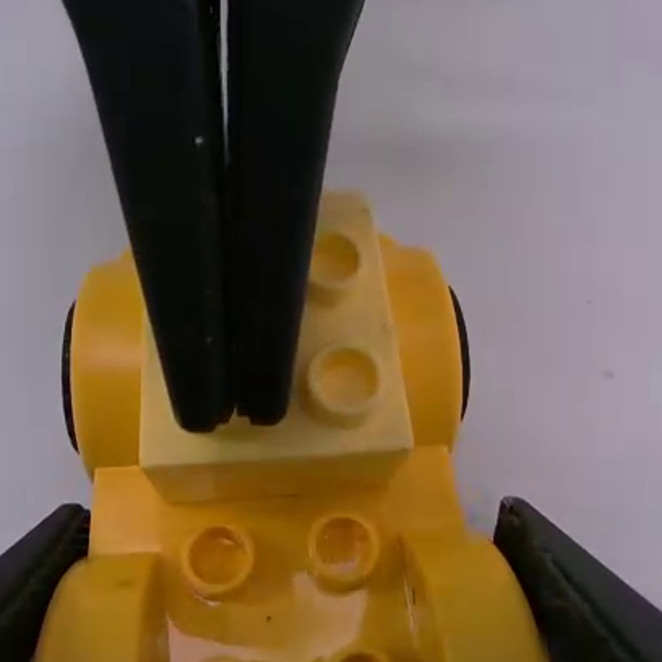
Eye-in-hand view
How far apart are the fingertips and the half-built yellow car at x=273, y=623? 17 mm.
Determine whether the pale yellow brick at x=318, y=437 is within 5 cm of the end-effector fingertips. Yes.
